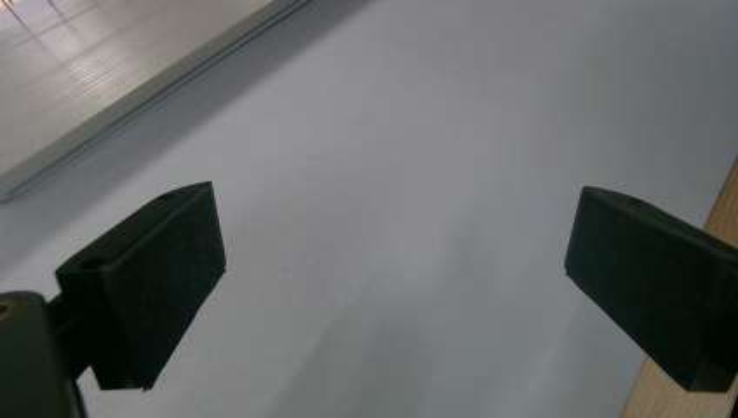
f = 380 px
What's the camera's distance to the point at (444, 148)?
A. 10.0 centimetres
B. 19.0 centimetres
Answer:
B
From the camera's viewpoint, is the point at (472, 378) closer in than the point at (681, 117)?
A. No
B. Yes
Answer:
B
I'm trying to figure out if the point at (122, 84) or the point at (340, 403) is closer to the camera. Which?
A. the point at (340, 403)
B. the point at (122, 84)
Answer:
A
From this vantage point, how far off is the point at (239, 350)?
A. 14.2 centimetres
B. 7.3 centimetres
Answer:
A
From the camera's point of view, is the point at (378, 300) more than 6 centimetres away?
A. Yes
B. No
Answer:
A
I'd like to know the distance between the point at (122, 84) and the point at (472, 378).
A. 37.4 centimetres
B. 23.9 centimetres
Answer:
B
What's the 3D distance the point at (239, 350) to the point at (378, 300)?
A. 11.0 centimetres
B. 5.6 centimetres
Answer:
B
